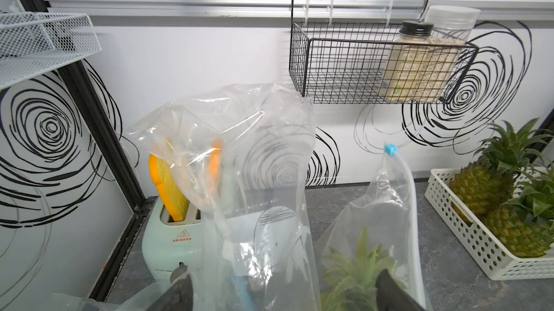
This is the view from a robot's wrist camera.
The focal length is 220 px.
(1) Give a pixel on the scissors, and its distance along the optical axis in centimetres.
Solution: I can't find the scissors in this picture.
